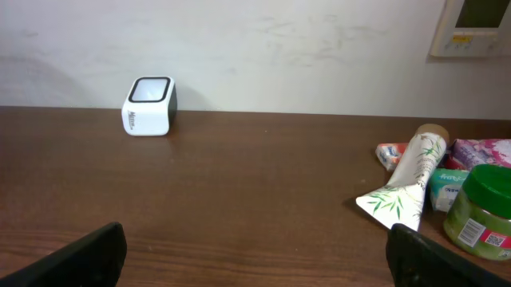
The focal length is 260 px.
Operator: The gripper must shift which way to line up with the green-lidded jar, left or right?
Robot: Confirmed: right.
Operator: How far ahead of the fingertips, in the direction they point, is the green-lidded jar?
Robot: About 0.14 m, forward only.
